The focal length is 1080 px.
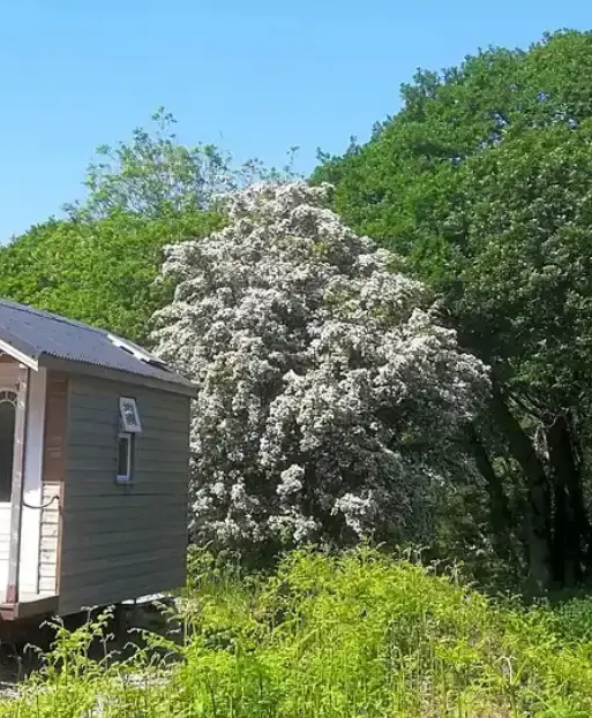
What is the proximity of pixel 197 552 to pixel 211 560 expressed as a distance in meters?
2.67

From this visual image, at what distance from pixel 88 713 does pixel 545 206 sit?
1483 centimetres

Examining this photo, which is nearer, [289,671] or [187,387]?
[289,671]

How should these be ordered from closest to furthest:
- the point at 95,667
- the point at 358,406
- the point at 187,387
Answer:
the point at 95,667
the point at 187,387
the point at 358,406

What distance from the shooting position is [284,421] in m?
17.3

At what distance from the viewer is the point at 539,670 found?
7178 millimetres

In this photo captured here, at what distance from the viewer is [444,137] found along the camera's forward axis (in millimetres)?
22032

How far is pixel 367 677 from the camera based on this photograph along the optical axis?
5.65 metres

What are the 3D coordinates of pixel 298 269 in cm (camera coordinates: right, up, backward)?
(3, 154, -1845)

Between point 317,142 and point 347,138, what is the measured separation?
1520mm

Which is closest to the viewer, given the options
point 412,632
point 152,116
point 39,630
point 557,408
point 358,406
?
point 412,632

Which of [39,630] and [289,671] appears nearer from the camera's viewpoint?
[289,671]

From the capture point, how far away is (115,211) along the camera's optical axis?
3250 centimetres

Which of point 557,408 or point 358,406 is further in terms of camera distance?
point 557,408

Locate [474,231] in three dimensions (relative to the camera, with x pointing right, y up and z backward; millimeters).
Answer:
(3116, 2256, -19115)

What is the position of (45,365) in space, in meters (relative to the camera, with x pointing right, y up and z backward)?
(-2.28, -0.06, -9.76)

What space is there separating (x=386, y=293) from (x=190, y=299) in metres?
3.51

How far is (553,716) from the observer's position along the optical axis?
12.1ft

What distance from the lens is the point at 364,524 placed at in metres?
17.0

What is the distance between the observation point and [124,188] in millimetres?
33858

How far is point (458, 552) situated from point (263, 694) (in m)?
18.2

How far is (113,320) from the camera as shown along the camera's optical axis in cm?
2102

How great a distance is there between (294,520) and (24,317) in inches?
264
